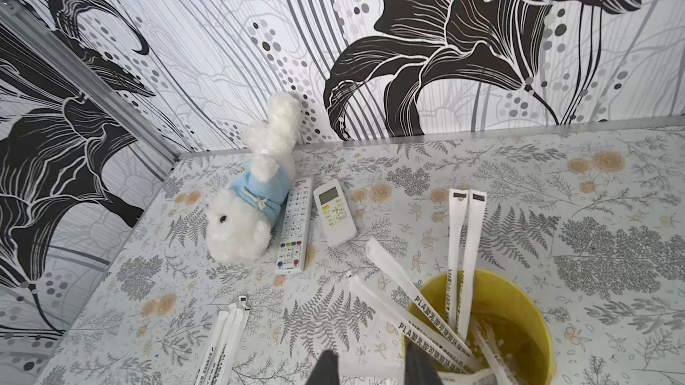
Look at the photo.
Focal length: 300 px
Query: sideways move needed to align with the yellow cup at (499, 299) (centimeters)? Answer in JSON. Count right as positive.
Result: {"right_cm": 11.9}
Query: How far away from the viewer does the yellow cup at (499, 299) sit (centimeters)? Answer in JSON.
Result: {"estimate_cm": 28.4}
